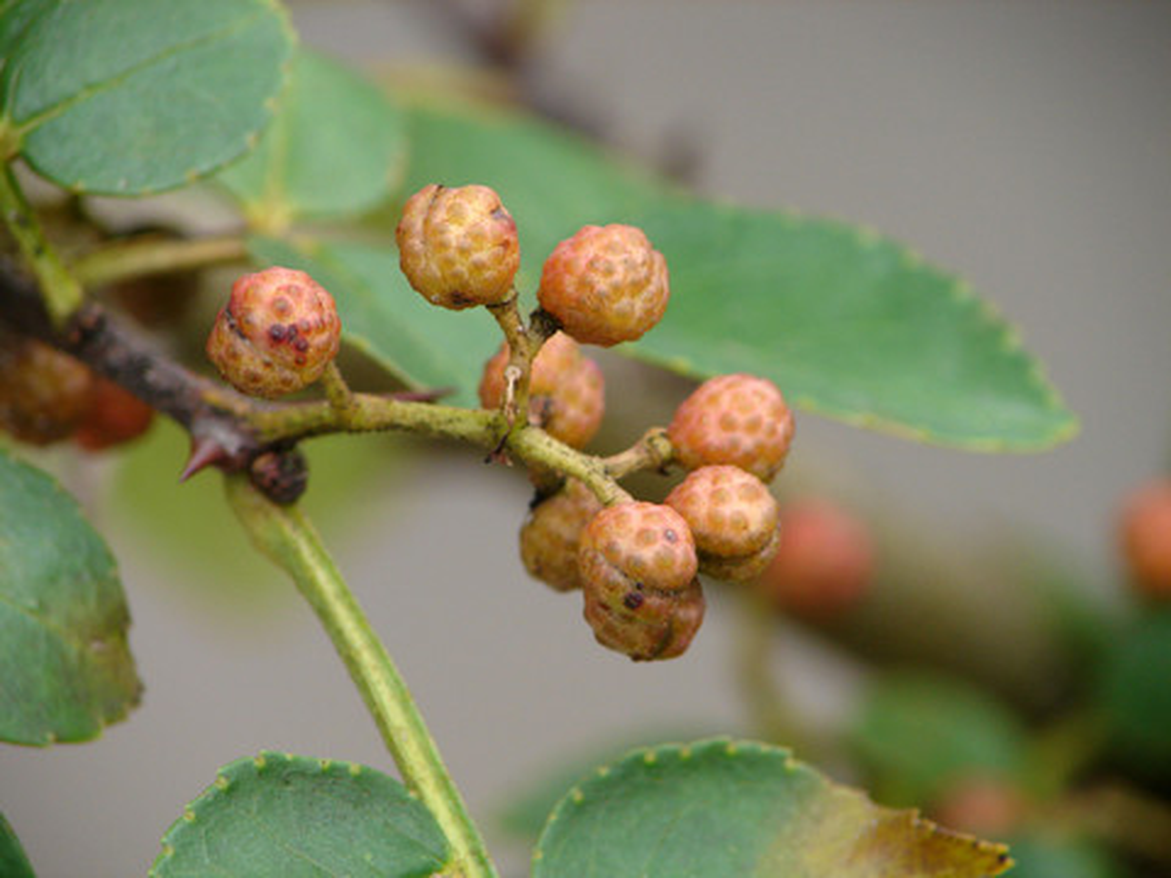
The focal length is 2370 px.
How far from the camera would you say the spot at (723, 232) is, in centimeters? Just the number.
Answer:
12.7
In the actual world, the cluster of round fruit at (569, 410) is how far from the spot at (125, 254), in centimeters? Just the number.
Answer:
3.0
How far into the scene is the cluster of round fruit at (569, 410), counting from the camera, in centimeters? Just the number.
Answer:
9.8
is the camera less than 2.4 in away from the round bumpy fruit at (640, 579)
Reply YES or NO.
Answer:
NO
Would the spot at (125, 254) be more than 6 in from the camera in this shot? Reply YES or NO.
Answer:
NO
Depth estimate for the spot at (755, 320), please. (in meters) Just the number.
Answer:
0.123
